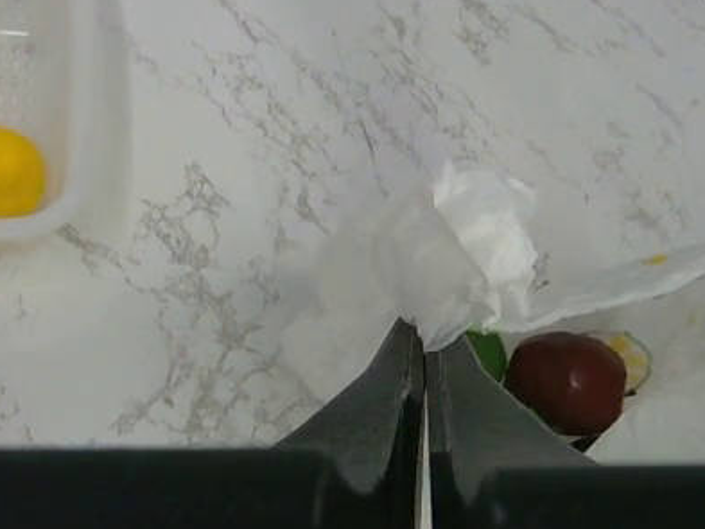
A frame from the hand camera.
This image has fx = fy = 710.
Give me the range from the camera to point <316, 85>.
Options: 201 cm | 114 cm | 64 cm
64 cm
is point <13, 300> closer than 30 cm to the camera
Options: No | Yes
No
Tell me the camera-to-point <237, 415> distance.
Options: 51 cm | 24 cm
51 cm
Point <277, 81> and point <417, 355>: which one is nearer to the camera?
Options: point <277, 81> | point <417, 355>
point <417, 355>
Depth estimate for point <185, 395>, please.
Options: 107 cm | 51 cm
51 cm
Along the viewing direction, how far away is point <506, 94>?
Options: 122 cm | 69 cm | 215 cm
69 cm
